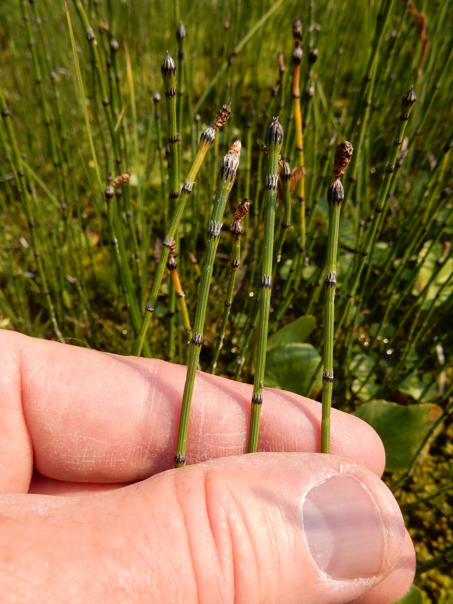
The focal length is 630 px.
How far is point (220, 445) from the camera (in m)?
0.13
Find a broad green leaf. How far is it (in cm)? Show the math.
Position in the image: (399, 428)
Opposite edges: (360, 405), (421, 441)
Size in pixels = √((421 - 360)² + (441 - 405)²) = 71 px
True size ≈ 1.7 cm
Depth = focal length · true size / size in pixels = 630 · 1.7 / 71 = 15.1 cm
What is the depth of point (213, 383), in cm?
12.9
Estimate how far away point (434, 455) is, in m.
0.17
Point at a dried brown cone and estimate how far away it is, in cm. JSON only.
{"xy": [238, 218], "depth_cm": 10.3}
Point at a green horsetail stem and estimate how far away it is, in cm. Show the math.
Position in the image: (267, 277)
Opposite edges: (252, 451), (277, 118)
Size in pixels = √((277 - 252)² + (451 - 118)²) = 334 px
True size ≈ 5.4 cm
Depth = focal length · true size / size in pixels = 630 · 5.4 / 334 = 10.2 cm
